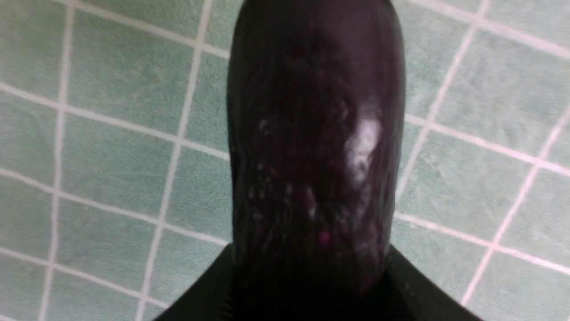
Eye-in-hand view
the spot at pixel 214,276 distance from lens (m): 0.09
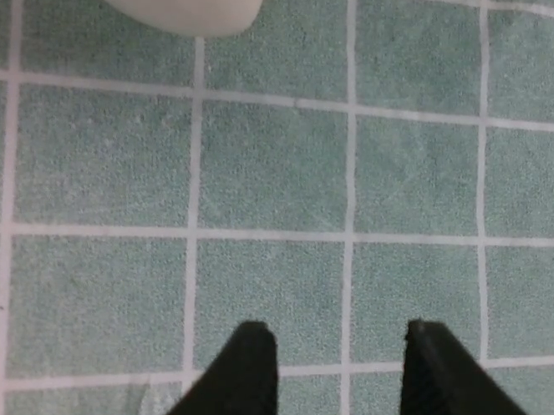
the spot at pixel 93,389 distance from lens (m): 0.21
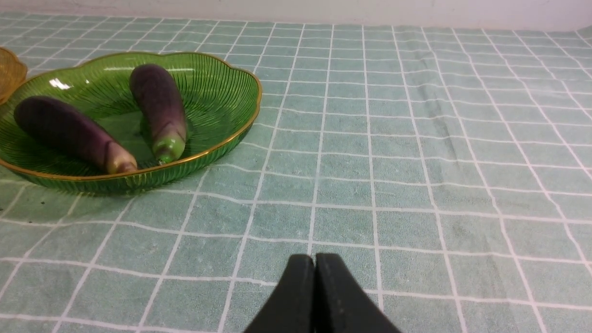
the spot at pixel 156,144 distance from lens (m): 0.38
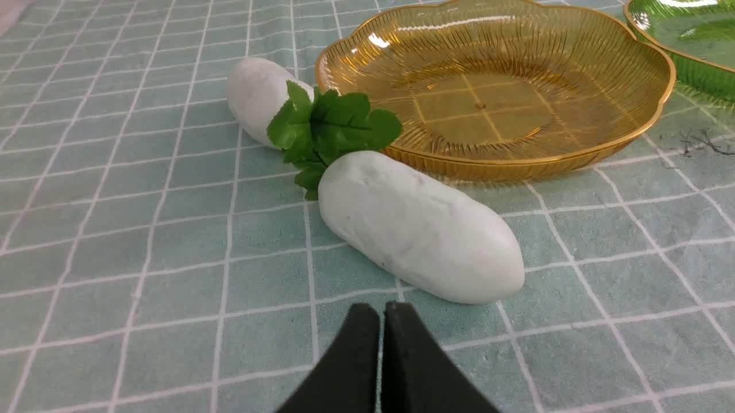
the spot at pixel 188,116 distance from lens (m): 0.42
